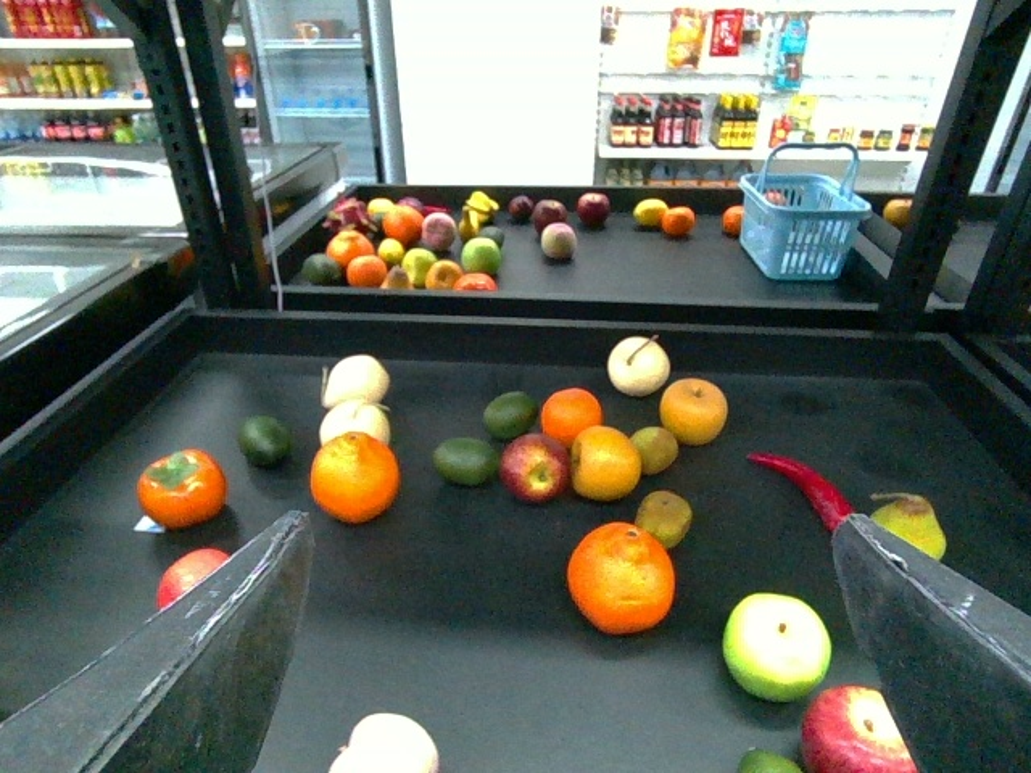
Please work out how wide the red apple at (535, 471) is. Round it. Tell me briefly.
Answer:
Probably around 8 cm.
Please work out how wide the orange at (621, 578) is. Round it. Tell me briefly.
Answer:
Probably around 10 cm.
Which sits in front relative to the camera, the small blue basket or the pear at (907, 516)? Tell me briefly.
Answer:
The pear, I think.
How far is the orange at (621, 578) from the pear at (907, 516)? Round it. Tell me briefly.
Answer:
Roughly 32 cm in a straight line.
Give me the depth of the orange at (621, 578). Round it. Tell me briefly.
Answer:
Its depth is about 56 cm.
